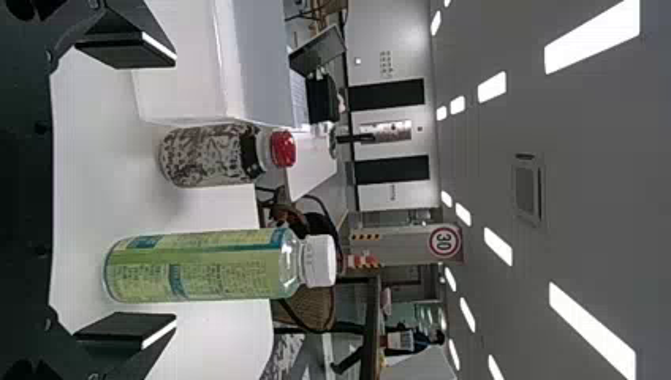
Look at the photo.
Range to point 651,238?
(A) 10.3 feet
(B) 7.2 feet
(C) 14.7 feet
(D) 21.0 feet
B
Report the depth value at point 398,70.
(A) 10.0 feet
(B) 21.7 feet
B
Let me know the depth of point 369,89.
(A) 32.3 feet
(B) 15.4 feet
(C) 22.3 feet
C
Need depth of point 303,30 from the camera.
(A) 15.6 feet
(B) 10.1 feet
A
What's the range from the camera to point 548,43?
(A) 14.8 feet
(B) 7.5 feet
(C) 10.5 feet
C
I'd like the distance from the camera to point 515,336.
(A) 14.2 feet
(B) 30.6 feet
A
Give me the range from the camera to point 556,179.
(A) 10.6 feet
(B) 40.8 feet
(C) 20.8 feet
A
